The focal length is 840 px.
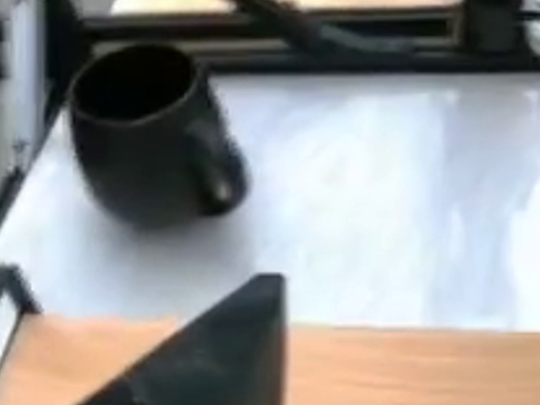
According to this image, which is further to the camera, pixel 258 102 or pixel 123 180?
pixel 258 102

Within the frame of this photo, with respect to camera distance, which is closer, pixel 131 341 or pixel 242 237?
pixel 131 341

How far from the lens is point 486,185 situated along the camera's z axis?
0.574m

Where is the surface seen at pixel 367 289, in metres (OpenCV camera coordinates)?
(0.063, 0.055, 0.531)

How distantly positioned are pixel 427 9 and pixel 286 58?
12.9 centimetres

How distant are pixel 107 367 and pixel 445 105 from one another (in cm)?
37.9

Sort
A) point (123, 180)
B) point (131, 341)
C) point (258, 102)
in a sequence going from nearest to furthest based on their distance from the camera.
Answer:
point (131, 341), point (123, 180), point (258, 102)

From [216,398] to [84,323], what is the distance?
0.300 metres

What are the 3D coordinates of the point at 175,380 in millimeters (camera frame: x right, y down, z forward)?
(-8, 15, 75)

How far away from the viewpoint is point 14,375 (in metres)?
0.348

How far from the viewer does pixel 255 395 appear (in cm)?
8.3

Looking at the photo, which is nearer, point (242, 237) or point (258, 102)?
point (242, 237)

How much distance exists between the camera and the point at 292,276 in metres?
0.546

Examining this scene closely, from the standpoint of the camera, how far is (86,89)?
548mm

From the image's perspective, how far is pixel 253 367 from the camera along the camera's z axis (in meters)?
0.082

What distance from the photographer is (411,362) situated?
1.061ft

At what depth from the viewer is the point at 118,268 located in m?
0.573

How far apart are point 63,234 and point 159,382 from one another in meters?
0.544

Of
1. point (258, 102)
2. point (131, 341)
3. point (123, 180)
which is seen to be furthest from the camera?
point (258, 102)

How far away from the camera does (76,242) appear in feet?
1.949

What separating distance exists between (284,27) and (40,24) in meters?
0.195

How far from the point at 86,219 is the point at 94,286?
62 mm

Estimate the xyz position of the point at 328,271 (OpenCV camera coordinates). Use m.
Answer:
(0.039, 0.044, 0.545)
